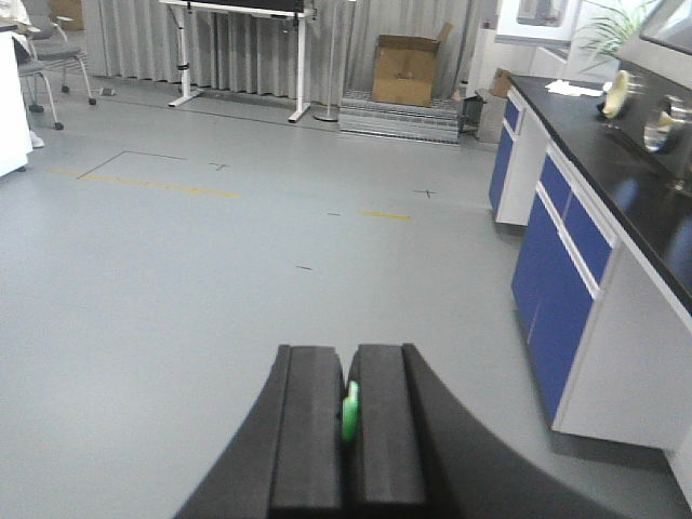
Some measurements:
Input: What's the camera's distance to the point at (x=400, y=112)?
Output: I'd estimate 4364 mm.
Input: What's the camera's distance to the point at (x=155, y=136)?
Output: I'd estimate 3769 mm.
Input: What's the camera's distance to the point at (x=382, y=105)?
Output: I'd estimate 4408 mm.
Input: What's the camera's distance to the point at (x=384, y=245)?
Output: I'd estimate 2560 mm.
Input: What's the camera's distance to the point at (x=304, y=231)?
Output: I'd estimate 2616 mm.
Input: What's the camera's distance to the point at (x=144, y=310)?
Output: I'd estimate 1940 mm.
